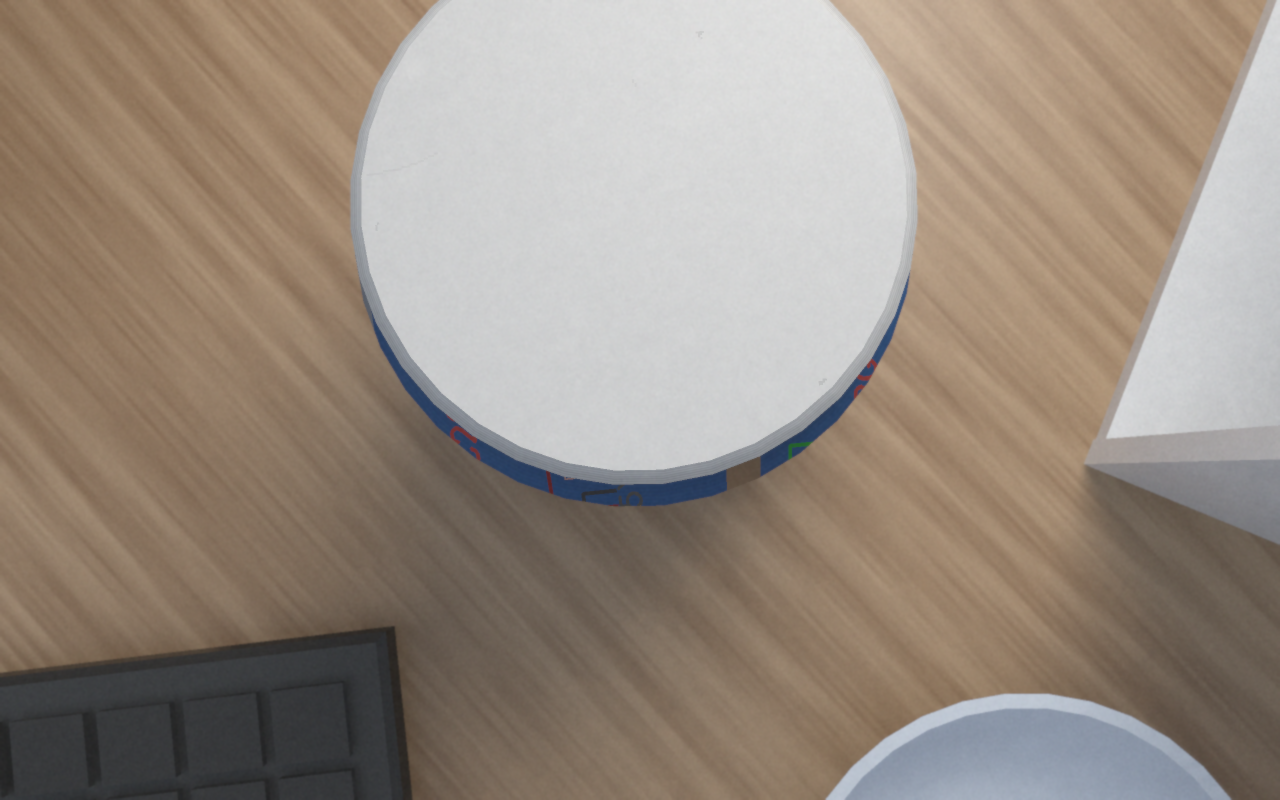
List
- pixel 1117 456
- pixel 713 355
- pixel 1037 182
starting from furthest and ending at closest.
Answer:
pixel 1037 182
pixel 1117 456
pixel 713 355

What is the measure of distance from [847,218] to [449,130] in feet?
0.191

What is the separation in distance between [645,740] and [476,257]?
0.149 meters

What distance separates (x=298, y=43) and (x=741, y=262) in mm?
167

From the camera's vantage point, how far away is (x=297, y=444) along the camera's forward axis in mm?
285

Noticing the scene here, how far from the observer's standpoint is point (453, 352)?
17.2 centimetres

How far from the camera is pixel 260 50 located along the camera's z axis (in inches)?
11.47

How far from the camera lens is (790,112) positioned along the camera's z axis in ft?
0.571

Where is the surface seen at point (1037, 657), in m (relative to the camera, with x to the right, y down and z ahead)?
(0.093, 0.060, 0.283)

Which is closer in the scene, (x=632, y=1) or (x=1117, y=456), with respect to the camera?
(x=632, y=1)

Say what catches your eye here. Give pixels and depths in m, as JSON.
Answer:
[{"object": "jar", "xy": [633, 235], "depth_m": 0.173}]

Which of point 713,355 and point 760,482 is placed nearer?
point 713,355

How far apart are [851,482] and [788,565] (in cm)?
2.4

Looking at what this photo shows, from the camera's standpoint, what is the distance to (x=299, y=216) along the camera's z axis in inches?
11.37

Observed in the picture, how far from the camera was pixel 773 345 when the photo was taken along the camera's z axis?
17.2 centimetres

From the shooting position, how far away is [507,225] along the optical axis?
17.3cm

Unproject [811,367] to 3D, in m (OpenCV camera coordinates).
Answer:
(0.024, -0.005, 0.172)

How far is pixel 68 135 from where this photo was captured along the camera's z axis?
0.290 metres
